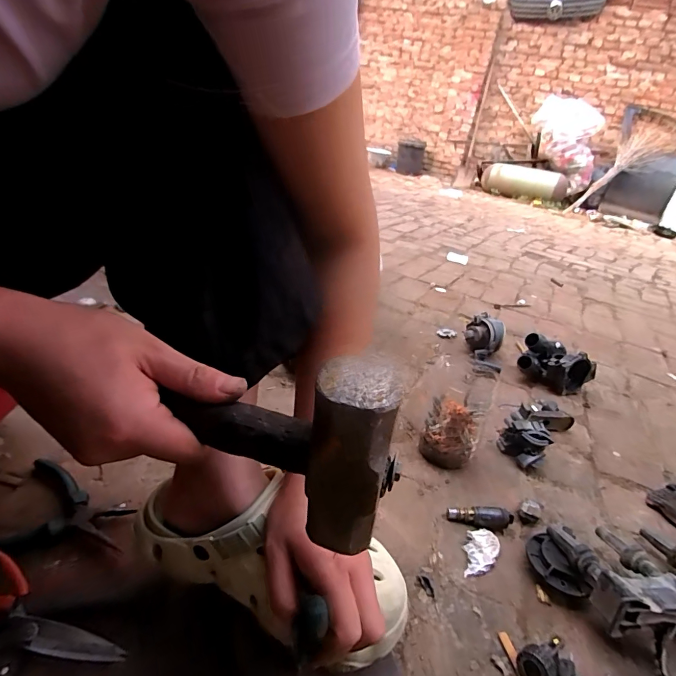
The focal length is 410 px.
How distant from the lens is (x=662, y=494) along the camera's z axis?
24.67 inches

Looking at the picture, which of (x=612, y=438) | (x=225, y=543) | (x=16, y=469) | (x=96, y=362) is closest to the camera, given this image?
(x=96, y=362)

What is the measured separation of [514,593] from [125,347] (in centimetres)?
50.5

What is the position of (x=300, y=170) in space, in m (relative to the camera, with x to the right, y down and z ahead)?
(-0.027, -0.120, 0.299)

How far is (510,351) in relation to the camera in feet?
3.52

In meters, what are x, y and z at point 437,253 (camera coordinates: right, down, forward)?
(0.498, -0.418, 2.018)

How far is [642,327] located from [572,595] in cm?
136.9

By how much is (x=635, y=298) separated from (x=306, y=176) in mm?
2182

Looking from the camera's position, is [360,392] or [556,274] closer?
[360,392]

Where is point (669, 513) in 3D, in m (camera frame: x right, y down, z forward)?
(0.513, 0.271, 0.603)

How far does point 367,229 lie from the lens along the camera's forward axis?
1.127ft

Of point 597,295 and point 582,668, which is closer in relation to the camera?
point 582,668

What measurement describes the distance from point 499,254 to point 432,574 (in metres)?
2.13

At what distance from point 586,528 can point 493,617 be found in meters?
0.22

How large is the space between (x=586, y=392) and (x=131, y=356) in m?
1.02

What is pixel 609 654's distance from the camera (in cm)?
41.5

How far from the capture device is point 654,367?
1179 mm

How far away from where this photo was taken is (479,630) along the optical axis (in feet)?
1.39

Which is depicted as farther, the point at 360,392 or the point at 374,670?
the point at 374,670

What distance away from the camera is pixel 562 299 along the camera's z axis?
163.7cm

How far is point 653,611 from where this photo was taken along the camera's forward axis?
392 millimetres

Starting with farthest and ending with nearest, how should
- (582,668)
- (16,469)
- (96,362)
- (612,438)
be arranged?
1. (612,438)
2. (16,469)
3. (582,668)
4. (96,362)

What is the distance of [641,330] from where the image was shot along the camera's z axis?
1.43 m
